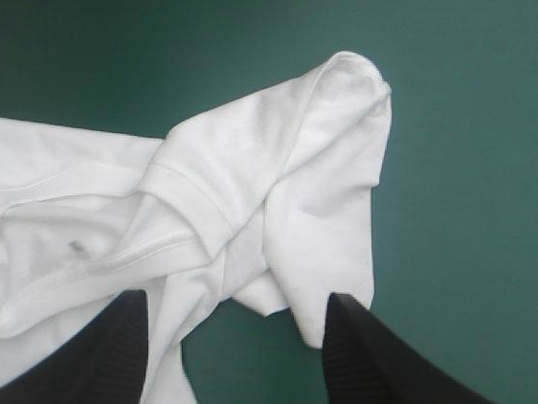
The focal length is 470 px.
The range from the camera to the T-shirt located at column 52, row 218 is 31.3 cm.
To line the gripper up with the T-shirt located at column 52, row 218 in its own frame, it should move 12.0 cm left and 4.8 cm down.
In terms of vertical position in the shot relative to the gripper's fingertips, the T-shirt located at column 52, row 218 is further up.
